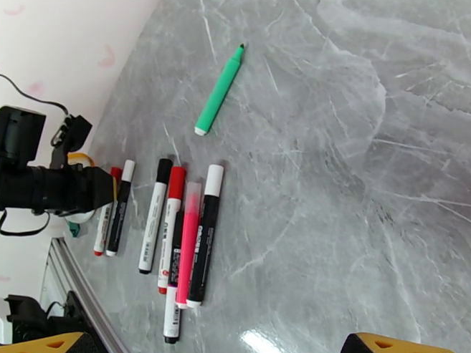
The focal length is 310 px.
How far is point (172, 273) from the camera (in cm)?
31.6
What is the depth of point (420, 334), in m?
0.154
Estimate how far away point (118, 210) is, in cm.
43.4
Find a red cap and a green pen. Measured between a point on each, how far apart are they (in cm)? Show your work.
Red cap: at (178, 171), depth ≈ 34.8 cm
Green pen: at (204, 123), depth ≈ 33.5 cm
Difference across the image ≈ 6.1 cm
Depth difference = 34.8 − 33.5 = 1.3 cm
Straight-line distance = √(difference across the image² + depth difference²) = √(6.1² + 1.3²) = 6.2 cm
